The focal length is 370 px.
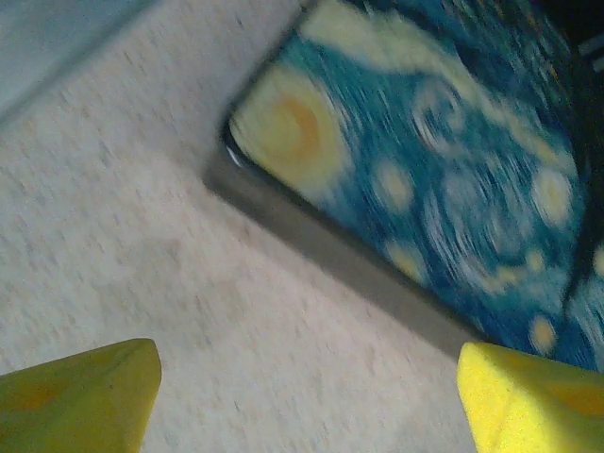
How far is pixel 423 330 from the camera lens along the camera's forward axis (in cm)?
25.7

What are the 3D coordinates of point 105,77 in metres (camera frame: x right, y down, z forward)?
(-0.106, -0.080, 0.197)

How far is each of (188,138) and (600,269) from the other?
24.2 centimetres

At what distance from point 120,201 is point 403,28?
16.4cm

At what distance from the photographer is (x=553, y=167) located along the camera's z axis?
0.631 ft

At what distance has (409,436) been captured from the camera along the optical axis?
249 mm

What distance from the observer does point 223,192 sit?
215 mm

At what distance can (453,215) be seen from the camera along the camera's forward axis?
16.5 cm

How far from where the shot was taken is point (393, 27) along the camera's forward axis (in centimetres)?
16.1

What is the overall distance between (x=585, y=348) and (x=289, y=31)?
0.703ft

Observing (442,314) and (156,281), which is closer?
(442,314)

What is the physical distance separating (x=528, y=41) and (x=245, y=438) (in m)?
0.27

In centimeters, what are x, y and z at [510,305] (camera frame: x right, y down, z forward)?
(10.0, 3.8, 17.4)

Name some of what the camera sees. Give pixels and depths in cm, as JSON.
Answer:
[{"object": "box", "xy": [425, 179], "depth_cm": 16.1}]

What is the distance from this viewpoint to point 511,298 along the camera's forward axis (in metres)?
0.17

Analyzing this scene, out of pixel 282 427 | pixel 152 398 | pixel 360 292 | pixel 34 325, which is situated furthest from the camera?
pixel 360 292

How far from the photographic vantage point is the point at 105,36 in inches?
7.85

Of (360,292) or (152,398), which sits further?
(360,292)
